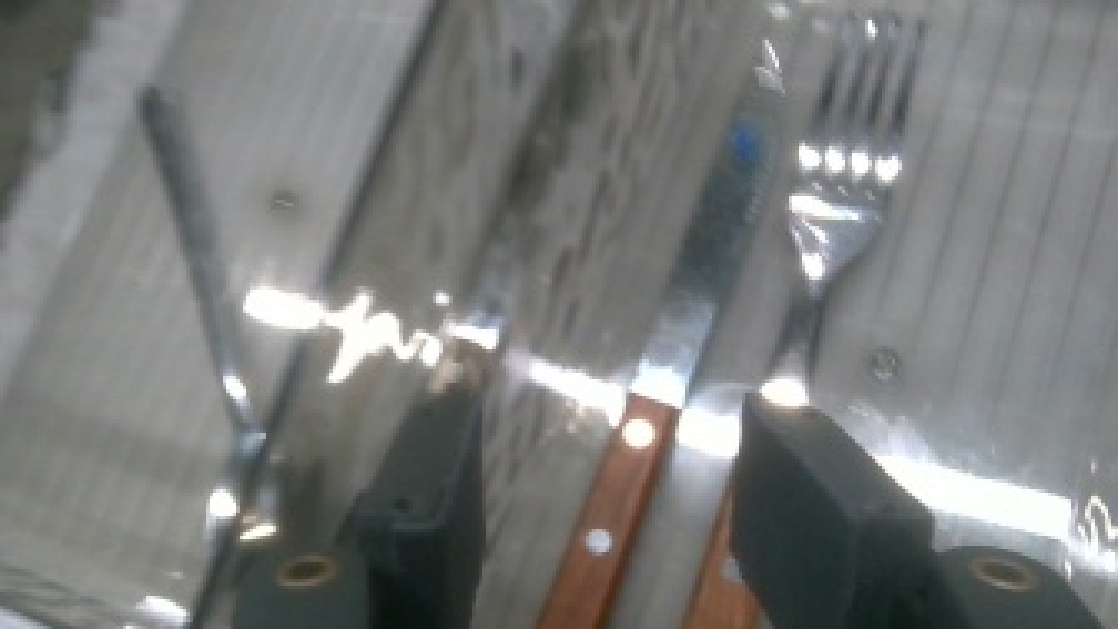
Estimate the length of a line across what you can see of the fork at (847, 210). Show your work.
Real size ≈ 2.4 cm
Edges: (791, 201), (883, 217)
Apparent size = sqrt((883 - 791)^2 + (217 - 201)^2) = 93 px
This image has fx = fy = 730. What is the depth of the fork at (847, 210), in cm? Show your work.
Depth = focal length * real size / apparent size = 730 * 2.4 / 93 = 18.8 cm
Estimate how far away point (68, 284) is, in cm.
23.6
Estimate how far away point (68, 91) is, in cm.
23.2
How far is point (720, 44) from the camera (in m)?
0.210
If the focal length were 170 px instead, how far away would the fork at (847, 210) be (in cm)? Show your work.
Depth = focal length * real size / apparent size = 170 * 2.4 / 93 = 4.4 cm
